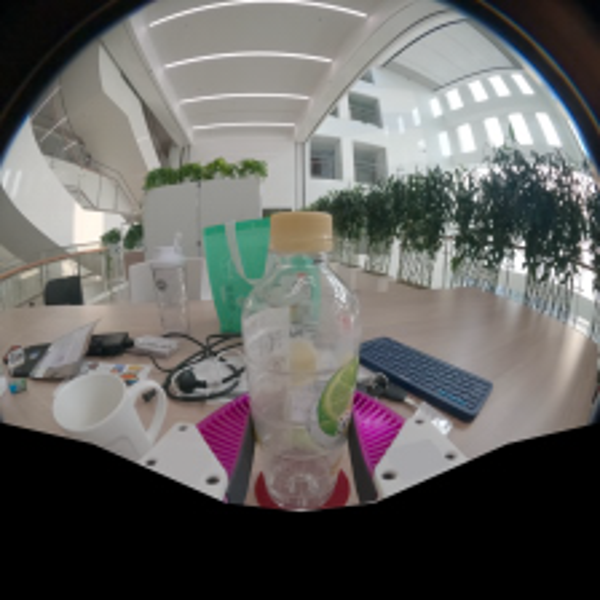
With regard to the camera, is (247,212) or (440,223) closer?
(440,223)

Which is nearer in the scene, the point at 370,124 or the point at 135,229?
the point at 135,229

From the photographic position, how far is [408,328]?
0.48 meters

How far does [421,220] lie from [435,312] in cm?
243.2

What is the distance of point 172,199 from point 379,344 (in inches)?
120.11

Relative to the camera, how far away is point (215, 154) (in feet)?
21.42

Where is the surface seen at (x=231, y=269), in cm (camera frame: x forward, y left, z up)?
(46.0, 13.9, 6.0)

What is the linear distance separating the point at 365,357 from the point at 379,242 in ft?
11.12

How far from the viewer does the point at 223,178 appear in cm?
265.4

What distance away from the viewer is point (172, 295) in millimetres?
477

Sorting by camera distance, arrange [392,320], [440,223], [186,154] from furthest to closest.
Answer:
[186,154], [440,223], [392,320]

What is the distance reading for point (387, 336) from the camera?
0.44 meters

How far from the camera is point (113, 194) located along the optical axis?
3.65 meters

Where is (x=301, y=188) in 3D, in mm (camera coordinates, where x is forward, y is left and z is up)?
(7344, -35, 3728)

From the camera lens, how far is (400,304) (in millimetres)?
660

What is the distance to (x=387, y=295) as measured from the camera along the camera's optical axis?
76.6cm

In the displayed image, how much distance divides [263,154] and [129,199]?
183.01 inches

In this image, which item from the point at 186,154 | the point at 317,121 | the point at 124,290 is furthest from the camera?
the point at 186,154

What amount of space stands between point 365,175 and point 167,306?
7.87 m

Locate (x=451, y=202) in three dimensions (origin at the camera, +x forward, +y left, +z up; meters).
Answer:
(2.102, -1.732, 1.109)

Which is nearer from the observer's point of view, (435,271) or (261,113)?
(435,271)

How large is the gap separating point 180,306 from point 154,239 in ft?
8.85

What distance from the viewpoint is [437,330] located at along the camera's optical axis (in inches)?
17.99
